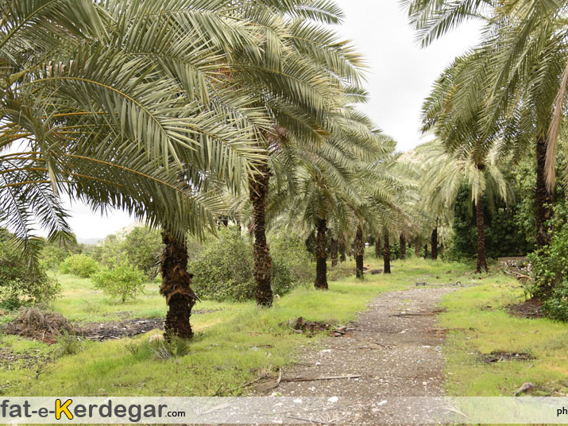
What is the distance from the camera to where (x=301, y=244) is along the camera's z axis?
19720mm

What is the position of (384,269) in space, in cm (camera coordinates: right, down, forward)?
(626, 352, 2667)

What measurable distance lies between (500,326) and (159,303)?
1301cm

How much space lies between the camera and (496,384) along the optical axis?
16.5 feet

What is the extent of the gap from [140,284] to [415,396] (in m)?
15.2

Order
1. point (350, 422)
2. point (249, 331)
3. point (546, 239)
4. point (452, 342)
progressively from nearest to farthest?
point (350, 422), point (452, 342), point (249, 331), point (546, 239)

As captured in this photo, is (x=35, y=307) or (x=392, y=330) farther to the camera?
(x=35, y=307)

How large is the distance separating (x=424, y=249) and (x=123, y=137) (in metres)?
44.0

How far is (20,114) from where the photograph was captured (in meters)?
4.05

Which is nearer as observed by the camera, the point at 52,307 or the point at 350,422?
the point at 350,422

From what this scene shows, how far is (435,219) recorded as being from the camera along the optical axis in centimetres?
3183

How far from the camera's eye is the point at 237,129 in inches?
193

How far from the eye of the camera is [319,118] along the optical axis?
8651 mm

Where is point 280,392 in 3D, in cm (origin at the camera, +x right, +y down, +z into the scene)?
(-5, 221, 534)

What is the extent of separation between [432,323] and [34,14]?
923cm

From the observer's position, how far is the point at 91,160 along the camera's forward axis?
17.3ft

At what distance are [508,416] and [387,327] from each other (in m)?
5.51

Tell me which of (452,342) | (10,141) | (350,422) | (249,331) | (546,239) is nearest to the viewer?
(350,422)

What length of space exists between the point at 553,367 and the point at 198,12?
6.25 metres

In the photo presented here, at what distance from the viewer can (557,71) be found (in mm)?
7894

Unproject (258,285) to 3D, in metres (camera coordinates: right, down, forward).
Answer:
(-0.69, 2.00, 11.97)

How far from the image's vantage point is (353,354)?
710 cm

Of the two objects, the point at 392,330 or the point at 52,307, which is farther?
the point at 52,307
